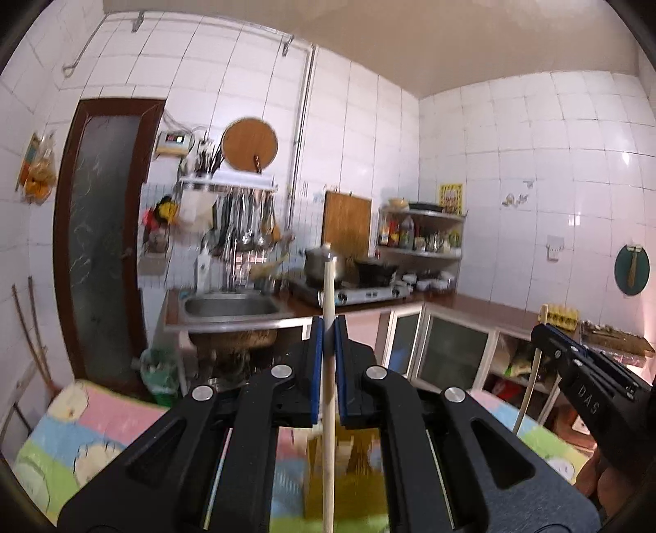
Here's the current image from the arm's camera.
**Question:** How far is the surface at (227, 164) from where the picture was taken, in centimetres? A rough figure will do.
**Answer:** 135 cm

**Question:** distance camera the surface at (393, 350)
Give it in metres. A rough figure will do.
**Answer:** 1.54 m

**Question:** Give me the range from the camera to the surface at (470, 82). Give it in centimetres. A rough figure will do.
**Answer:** 166 cm

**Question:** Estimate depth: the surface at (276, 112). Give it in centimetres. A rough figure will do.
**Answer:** 148 cm

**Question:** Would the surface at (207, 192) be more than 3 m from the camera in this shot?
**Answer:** no

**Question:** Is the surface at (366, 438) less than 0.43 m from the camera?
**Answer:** yes

